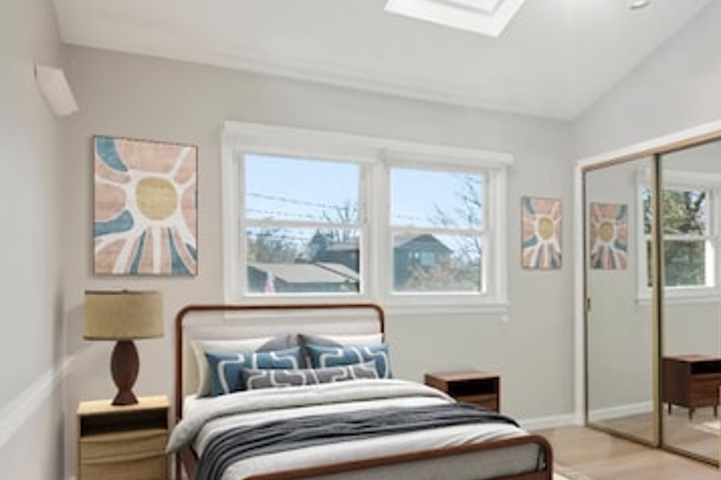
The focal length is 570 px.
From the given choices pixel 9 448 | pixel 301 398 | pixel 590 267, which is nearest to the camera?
pixel 9 448

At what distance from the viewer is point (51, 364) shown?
313cm

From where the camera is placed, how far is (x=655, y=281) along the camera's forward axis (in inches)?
159

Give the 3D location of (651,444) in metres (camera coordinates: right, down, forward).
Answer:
(2.21, 1.55, 3.97)

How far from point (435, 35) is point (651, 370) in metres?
2.91

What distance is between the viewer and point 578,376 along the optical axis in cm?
474

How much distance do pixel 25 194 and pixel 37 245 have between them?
0.36 meters

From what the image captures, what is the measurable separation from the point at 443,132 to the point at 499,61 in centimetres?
68

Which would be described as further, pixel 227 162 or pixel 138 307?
pixel 227 162

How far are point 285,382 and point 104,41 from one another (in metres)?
2.34

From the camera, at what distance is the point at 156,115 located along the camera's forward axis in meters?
3.93

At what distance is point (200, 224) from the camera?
13.0 feet

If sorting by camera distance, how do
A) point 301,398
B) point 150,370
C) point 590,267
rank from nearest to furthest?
1. point 301,398
2. point 150,370
3. point 590,267

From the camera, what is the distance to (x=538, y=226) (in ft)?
15.6

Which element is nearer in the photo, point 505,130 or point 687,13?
point 687,13

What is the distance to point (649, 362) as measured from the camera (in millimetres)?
4064

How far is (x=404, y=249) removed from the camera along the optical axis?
4503mm

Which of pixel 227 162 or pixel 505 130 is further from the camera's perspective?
pixel 505 130

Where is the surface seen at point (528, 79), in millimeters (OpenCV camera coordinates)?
(1335, -1247, 4481)

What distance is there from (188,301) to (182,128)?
1.13 m

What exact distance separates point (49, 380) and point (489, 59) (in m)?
3.45

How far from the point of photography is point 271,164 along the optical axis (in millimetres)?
4225

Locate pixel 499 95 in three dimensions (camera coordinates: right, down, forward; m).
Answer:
(1.14, -1.15, 4.62)
